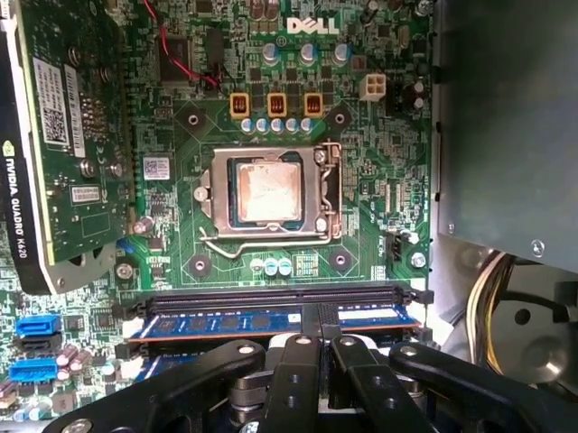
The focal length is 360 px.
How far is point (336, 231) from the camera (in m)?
0.188
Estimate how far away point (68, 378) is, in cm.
18.8
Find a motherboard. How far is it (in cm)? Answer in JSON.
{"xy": [246, 139], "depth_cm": 18.1}
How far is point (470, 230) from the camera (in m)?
0.172
